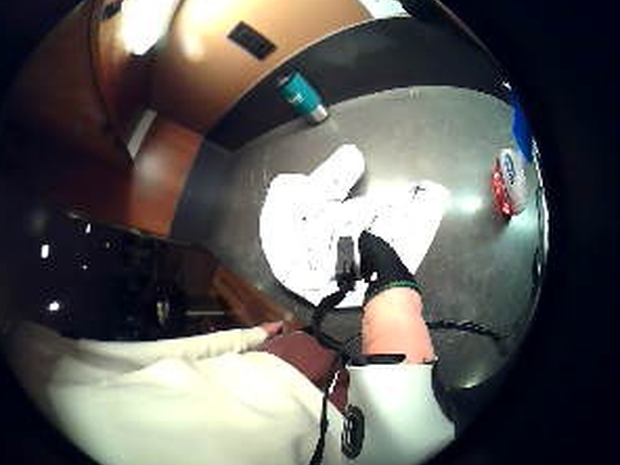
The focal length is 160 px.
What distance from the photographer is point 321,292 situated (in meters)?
0.321

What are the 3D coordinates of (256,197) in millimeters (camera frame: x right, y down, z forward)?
(-195, -131, 575)

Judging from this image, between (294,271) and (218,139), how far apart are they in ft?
2.757

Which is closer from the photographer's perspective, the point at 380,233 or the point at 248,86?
the point at 380,233

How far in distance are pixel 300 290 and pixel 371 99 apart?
1.796ft

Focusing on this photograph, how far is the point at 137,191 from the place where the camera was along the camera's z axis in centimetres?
48.8

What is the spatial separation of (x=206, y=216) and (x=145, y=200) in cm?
35.7

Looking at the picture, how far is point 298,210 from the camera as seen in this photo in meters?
0.395

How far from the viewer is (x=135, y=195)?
0.484 m

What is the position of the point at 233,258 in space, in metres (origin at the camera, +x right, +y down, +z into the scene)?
(-0.289, 0.105, 0.574)

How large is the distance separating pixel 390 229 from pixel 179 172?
3.141 feet

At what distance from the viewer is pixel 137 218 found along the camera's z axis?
0.513 m

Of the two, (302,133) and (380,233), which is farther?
(302,133)

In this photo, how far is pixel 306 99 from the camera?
38.0 centimetres

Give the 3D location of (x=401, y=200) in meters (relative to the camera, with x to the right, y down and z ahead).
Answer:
(0.181, -0.061, 0.303)

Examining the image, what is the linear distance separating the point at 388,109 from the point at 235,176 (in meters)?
0.699

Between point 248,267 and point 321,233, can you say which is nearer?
point 321,233

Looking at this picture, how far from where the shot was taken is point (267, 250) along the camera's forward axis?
0.392 metres

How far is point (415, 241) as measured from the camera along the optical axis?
262 mm

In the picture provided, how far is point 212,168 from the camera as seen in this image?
0.785 meters

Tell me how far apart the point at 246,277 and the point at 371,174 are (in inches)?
18.62
